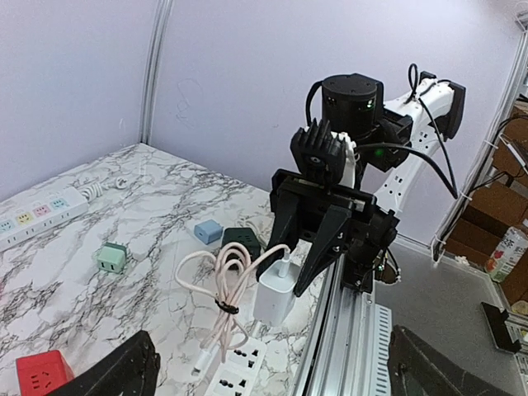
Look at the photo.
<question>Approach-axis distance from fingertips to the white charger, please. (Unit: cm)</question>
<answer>9.7</answer>
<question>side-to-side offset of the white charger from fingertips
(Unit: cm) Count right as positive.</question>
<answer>0.4</answer>
